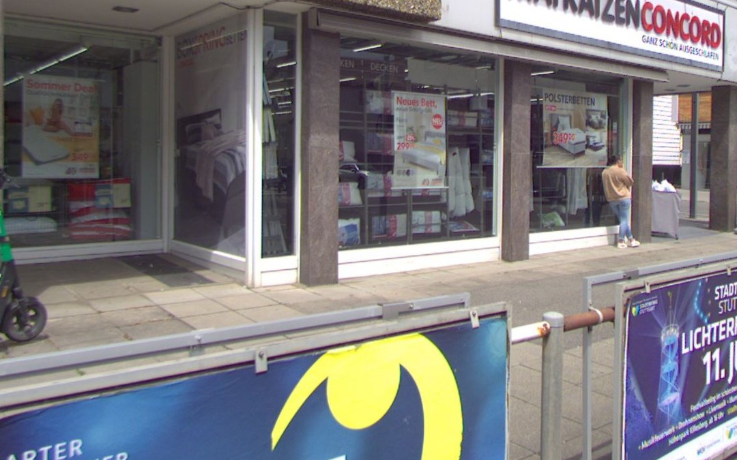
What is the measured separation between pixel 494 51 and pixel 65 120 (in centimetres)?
538

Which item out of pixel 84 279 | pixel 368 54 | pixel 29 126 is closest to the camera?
pixel 84 279

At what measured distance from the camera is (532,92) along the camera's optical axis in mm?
10984

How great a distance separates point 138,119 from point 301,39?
2.97 m

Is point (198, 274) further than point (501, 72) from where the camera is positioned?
No

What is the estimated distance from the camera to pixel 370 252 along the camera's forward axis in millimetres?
8120

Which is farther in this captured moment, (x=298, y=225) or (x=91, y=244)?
(x=91, y=244)

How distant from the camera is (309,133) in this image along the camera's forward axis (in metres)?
7.25

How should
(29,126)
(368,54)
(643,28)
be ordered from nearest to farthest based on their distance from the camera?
(29,126)
(368,54)
(643,28)

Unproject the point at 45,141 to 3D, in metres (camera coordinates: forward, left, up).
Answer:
(8.28, 3.84, 1.03)

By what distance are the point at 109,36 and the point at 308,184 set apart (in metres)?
3.69

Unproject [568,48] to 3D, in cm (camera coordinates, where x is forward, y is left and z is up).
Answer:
(941, -288, 251)

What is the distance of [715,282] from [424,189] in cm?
390

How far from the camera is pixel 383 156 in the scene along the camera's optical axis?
8.99m

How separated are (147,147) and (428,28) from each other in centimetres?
400

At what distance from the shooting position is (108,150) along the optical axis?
11155 mm

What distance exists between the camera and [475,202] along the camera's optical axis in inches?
408

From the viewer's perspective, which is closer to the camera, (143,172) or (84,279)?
(84,279)

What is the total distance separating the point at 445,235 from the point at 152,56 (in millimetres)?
4687

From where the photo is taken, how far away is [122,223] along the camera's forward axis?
9.15 m

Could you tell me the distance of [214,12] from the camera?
7528 millimetres

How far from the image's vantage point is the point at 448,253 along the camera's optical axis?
350 inches

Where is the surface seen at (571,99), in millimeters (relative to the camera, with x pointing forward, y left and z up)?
(10392, -3212, 1974)
